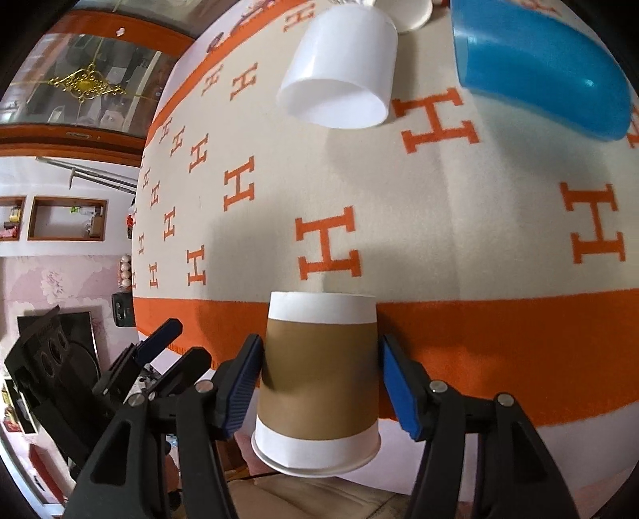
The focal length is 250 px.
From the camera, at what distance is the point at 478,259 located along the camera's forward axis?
106mm

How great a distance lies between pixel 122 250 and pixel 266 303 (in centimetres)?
159.6

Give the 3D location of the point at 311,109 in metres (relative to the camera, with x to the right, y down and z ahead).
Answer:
(-0.006, -0.106, 0.130)

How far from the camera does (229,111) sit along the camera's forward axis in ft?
0.737

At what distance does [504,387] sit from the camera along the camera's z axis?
0.094 meters

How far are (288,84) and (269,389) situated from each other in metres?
0.156

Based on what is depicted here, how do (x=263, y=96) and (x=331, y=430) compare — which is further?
(x=263, y=96)

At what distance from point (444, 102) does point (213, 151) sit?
0.241 m

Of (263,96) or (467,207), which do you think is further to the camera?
(263,96)

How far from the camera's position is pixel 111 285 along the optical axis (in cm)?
115.9

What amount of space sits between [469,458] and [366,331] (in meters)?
0.118

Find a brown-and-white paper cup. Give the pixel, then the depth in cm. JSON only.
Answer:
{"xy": [319, 383], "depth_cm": 9.5}

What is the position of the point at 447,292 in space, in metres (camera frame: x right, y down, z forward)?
(0.067, 0.009, 0.116)

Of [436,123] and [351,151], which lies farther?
[351,151]

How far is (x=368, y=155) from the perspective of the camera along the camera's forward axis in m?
0.138

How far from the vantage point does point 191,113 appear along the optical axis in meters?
0.287

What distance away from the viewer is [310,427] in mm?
91

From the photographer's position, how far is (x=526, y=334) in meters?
0.090
